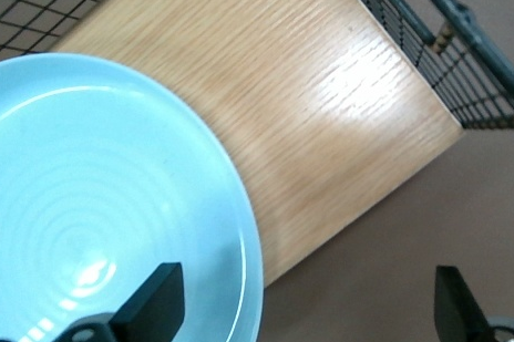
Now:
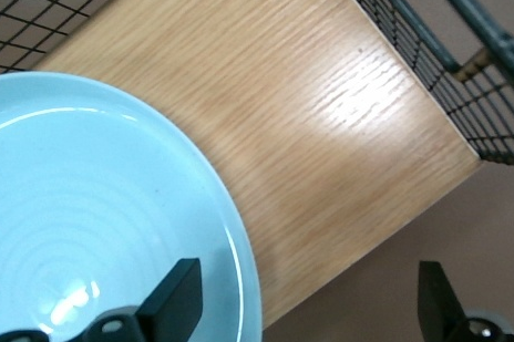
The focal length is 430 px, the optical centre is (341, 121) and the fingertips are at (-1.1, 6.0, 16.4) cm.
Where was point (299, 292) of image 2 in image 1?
[298, 252]
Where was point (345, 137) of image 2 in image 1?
[337, 110]
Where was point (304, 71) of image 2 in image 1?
[298, 49]
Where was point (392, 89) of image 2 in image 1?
[381, 64]
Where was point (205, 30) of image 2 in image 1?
[206, 12]
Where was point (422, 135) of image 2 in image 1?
[409, 107]
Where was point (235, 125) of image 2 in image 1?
[236, 100]
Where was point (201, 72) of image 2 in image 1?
[203, 51]
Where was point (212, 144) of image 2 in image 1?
[215, 118]
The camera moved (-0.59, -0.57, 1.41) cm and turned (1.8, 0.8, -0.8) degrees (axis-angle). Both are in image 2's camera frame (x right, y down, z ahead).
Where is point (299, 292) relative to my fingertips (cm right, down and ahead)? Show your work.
Same point in image 1: (298, 252)
Lens distortion: small
With the camera's turn undone = (298, 252) rotated by (-1.8, -0.8, 0.8) degrees = (290, 266)
Shift in y = 266 - 292 = -26 px
Pixels from centre = 266 - 121 = 145 px
Depth = (focal length * move down - pixels from centre * move ahead) / shift = (430 * (-0.57) - 145 * 1.41) / (-26) = (-245.1 - 204.45) / (-26) = -449.55 / (-26) = 17.3 cm
Right of the camera = (x - centre x) * depth / focal length = (299 - 341) * 17.3 / 430 = -1.7 cm
Down from the camera = (y - centre y) * depth / focal length = (292 - 121) * 17.3 / 430 = 6.9 cm
From the fingertips = (right, down, depth) - fingertips = (-1.7, 6.9, 17.3) - (-1.1, 6.0, 16.4) = (-0.6, 0.9, 0.9) cm
Between the fingers? maybe
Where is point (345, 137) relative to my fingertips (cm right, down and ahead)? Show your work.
Same point in image 1: (337, 110)
Lens distortion: small
With the camera's turn undone = (337, 110) rotated by (-1.8, -0.8, 0.8) degrees = (331, 123)
Shift in x = 331 - 345 = -14 px
Pixels from centre = 331 - 341 = -10 px
Depth = (focal length * move right - pixels from centre * move ahead) / shift = (430 * (-0.59) - (-10) * 1.41) / (-14) = (-253.7 - (-14.1)) / (-14) = -239.6 / (-14) = 17.1 cm
Right of the camera = (x - centre x) * depth / focal length = (345 - 341) * 17.1 / 430 = 0.2 cm
Down from the camera = (y - centre y) * depth / focal length = (137 - 121) * 17.1 / 430 = 0.6 cm
From the fingertips = (right, down, depth) - fingertips = (0.2, 0.6, 17.1) - (-1.1, 6.0, 16.4) = (1.3, -5.4, 0.7) cm
Between the fingers? no
